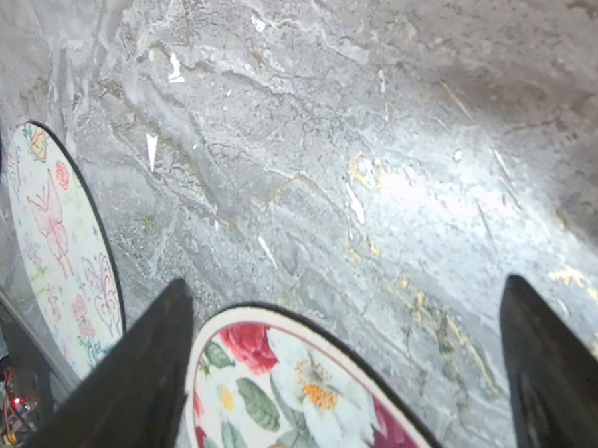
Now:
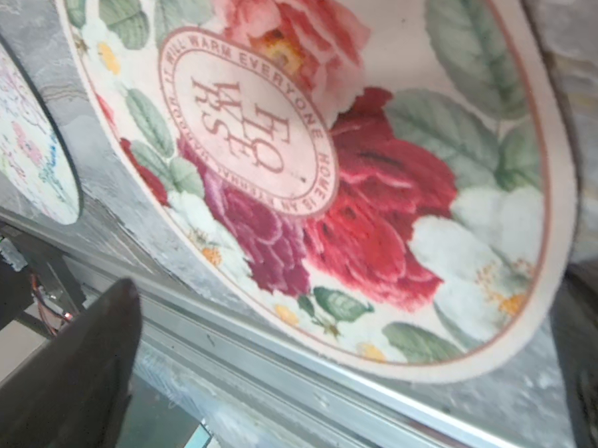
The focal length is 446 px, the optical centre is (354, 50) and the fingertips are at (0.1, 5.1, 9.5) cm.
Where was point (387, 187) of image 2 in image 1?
out of view
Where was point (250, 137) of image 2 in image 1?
out of view
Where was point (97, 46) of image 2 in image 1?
[219, 385]
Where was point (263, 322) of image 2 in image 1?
out of view
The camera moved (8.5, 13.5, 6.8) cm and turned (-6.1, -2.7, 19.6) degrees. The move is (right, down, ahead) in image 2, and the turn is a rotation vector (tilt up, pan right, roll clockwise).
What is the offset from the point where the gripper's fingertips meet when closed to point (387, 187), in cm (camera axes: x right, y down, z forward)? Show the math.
In image 1: out of view, so can't triangulate
Depth ≈ 11.3 cm
Right of the camera ≈ 0.8 cm
Down from the camera ≈ 3.2 cm
From the fingertips = (right, down, depth) - fingertips = (0.8, 3.2, 11.3) - (0.1, 5.1, 9.5) = (0.7, -1.9, 1.8) cm
Between the fingers? no
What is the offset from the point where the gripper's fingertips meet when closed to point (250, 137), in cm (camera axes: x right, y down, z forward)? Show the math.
In image 1: out of view, so can't triangulate
Depth ≈ 13.6 cm
Right of the camera ≈ -3.2 cm
Down from the camera ≈ 2.5 cm
From the fingertips = (right, down, depth) - fingertips = (-3.2, 2.5, 13.6) - (0.1, 5.1, 9.5) = (-3.3, -2.6, 4.1) cm
Between the fingers? no
